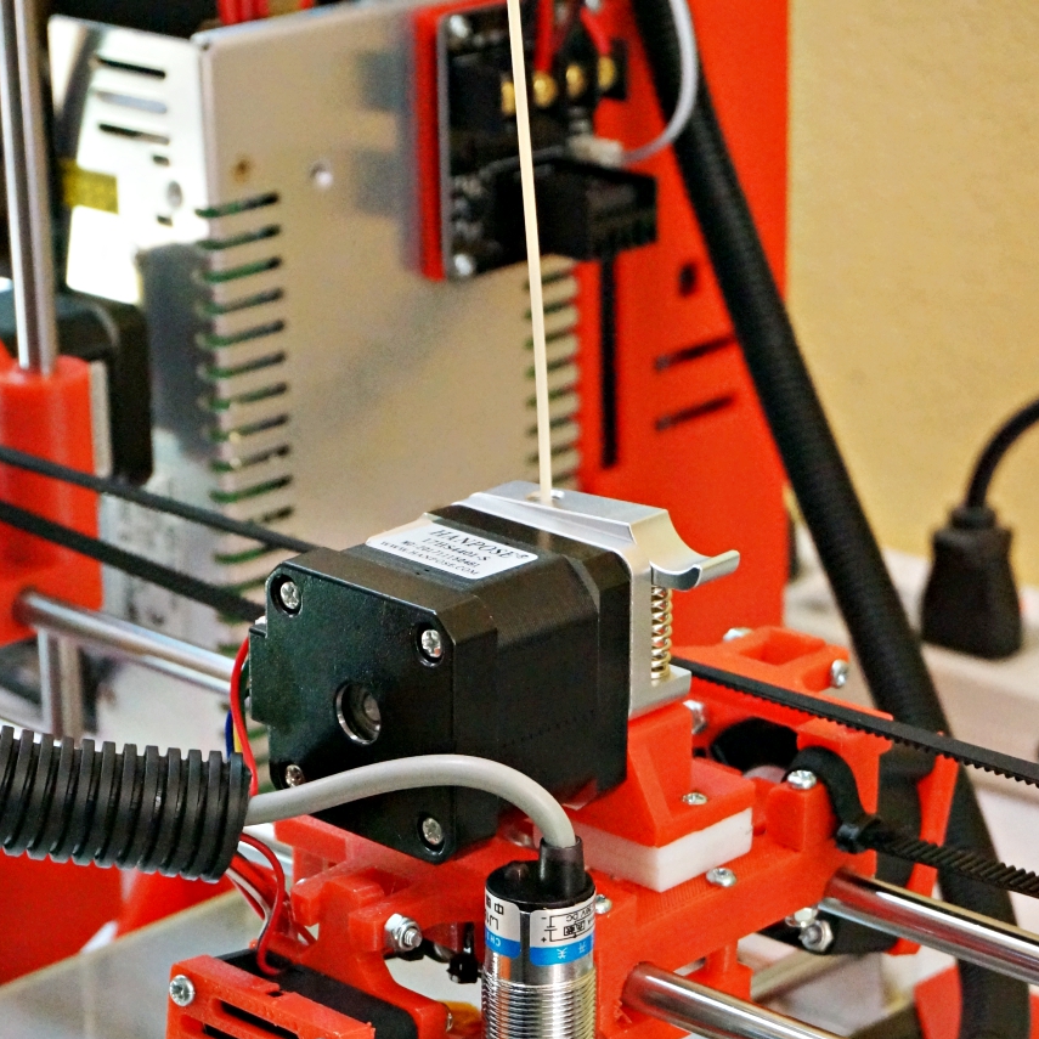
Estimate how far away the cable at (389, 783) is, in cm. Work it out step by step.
Edges: (248, 803), (573, 826)
Actual size ≈ 5.1 cm
Apparent size = sqrt((573 - 248)^2 + (826 - 803)^2) = 326 px
Focal length ≈ 3730 px
Depth = focal length * actual size / apparent size = 3730 * 5.1 / 326 = 58.4 cm
